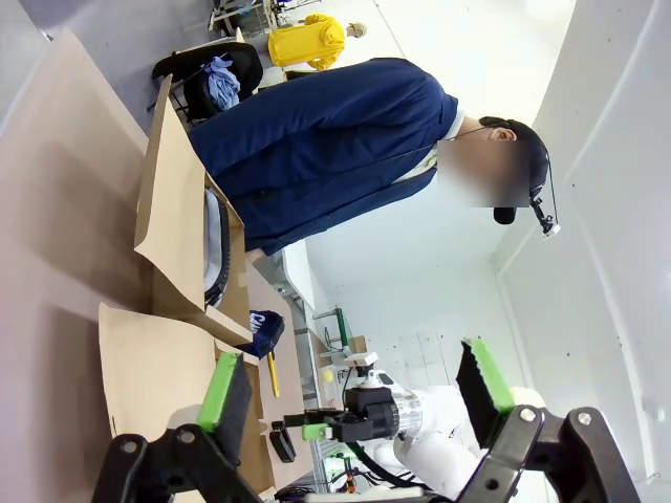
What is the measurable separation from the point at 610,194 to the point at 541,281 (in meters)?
1.340

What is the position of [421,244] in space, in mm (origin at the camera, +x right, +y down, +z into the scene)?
(898, -128, 3867)

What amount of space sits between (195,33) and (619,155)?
3.610m

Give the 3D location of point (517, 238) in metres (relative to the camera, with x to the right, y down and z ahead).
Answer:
(1.905, -0.195, 3.668)

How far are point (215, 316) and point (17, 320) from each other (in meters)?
0.280

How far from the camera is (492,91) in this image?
316.6cm

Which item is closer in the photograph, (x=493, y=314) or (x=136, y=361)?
(x=136, y=361)

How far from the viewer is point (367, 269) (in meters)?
4.194

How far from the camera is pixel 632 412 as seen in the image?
1.938 meters

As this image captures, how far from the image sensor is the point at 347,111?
2.375 ft

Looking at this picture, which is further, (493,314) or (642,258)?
(493,314)

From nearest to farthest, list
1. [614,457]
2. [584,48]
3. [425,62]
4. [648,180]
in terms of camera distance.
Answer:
[614,457] < [648,180] < [584,48] < [425,62]

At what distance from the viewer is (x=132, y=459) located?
0.251ft

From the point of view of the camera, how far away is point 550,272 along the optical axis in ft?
10.316

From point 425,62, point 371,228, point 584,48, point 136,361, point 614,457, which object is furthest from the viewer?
point 371,228

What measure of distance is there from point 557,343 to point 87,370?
3.656m

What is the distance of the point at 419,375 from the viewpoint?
11.648 feet

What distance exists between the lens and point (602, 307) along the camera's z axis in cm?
238.2

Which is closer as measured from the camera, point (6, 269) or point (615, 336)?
point (6, 269)

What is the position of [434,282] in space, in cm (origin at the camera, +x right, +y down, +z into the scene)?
(109.3, 27.9, 408.6)

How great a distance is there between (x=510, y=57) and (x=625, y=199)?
172.5 centimetres

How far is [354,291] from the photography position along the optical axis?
13.846 feet

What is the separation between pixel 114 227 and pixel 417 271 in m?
3.935
